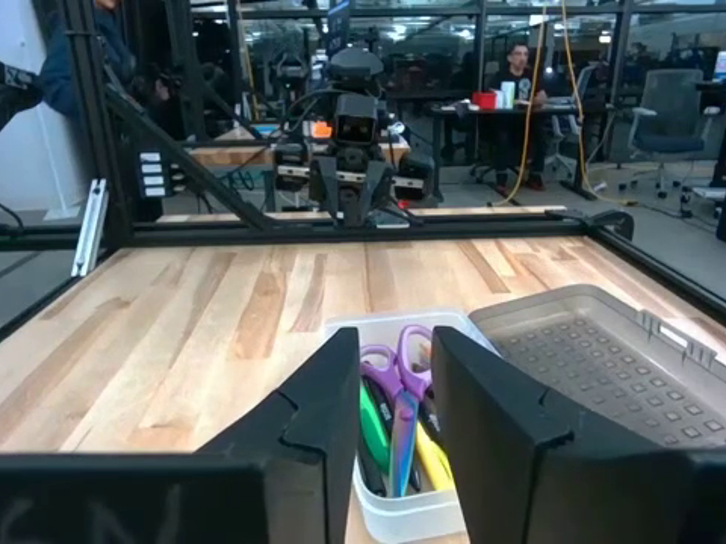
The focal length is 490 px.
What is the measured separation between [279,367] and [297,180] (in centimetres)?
24.5

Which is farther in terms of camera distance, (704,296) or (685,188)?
(685,188)

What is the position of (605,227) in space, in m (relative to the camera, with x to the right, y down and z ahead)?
(0.377, -0.069, 0.764)

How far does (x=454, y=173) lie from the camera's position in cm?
455.4

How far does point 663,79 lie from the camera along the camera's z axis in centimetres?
397.4

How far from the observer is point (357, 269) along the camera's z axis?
671 millimetres

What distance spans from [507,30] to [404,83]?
908mm

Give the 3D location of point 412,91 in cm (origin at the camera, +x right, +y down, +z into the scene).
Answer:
(41.7, -153.9, 419.1)

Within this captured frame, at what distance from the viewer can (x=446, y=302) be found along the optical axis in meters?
0.568

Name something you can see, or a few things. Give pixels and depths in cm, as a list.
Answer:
- box [398, 506]: 28.8 cm

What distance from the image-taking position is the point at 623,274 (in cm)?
63.0

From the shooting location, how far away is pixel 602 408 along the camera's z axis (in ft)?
1.211

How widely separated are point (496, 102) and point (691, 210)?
1.765 m

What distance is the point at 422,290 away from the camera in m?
0.601

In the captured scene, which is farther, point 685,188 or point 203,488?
point 685,188

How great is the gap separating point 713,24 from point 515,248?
4.562 metres

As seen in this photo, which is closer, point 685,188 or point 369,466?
point 369,466

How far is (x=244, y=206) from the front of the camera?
79.0cm
